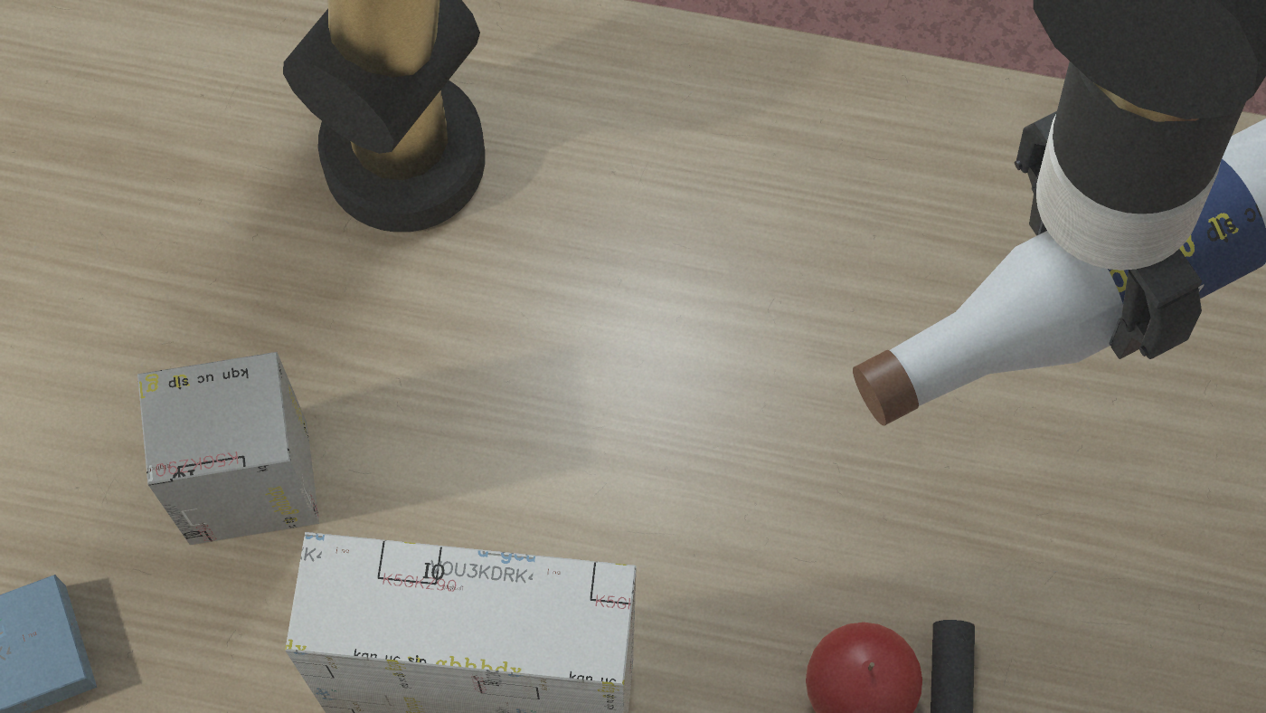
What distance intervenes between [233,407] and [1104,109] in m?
0.58

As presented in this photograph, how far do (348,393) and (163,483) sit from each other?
175 millimetres

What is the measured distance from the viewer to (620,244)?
1321 millimetres

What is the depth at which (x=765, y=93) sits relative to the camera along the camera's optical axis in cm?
136.3

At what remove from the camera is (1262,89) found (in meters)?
2.19

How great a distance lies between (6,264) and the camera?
1.31 meters

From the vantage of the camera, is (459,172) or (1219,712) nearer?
(1219,712)

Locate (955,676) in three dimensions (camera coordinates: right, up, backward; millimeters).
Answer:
(189, -187, -1193)

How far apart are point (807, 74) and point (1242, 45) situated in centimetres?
74.2

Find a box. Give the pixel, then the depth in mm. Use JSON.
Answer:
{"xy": [228, 448], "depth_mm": 1140}

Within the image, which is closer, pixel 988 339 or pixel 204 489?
pixel 988 339

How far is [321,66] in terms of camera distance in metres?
1.16

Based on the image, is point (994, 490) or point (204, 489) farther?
point (994, 490)

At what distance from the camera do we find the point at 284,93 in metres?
1.36

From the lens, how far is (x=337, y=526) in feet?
4.10

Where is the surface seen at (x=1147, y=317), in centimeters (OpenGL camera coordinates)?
(22.2, 1.7, -88.1)

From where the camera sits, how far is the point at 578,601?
3.301 feet

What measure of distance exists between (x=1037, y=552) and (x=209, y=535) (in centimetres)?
50.4
